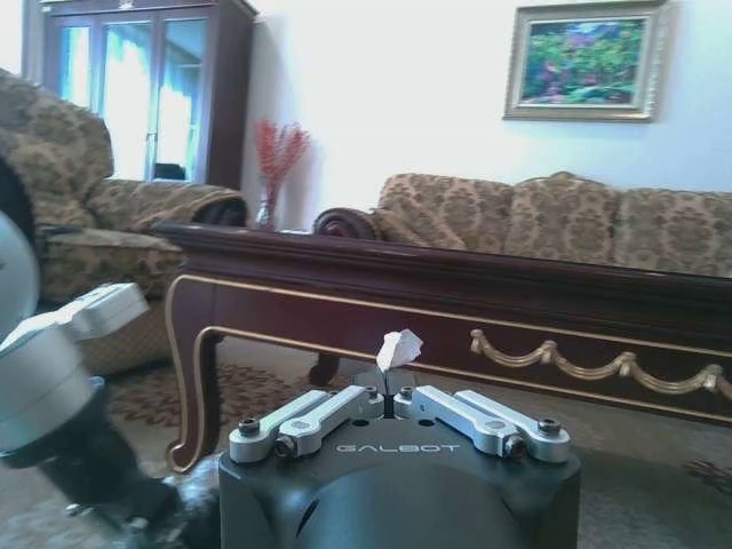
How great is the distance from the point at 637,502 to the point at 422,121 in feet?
7.918

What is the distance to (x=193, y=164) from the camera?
2.964 m

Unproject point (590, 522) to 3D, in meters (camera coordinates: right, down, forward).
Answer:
(0.463, 0.490, 0.890)

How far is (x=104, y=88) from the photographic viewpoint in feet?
10.580

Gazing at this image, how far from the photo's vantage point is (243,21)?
3068 millimetres

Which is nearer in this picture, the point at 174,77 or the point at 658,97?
the point at 658,97

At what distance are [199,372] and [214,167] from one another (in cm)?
237.2

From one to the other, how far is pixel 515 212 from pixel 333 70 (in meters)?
1.593

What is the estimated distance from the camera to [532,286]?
0.682m

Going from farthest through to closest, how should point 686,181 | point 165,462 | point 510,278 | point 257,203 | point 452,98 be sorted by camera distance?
point 257,203, point 452,98, point 686,181, point 165,462, point 510,278

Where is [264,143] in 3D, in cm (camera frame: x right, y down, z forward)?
(-62.9, -88.9, 294.1)

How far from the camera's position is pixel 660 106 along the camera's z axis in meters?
2.441

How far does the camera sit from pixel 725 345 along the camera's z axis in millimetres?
619

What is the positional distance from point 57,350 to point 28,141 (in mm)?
1658

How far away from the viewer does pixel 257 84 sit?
3221 mm

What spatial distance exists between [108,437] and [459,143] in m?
2.782

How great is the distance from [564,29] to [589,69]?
28.1cm

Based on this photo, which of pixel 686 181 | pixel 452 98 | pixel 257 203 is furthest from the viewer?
pixel 257 203

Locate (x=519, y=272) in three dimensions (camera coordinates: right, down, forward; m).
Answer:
(0.239, -0.009, 0.670)

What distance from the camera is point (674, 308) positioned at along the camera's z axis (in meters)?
0.629

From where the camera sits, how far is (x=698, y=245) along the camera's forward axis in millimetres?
2114

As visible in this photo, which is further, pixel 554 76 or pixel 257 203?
pixel 257 203
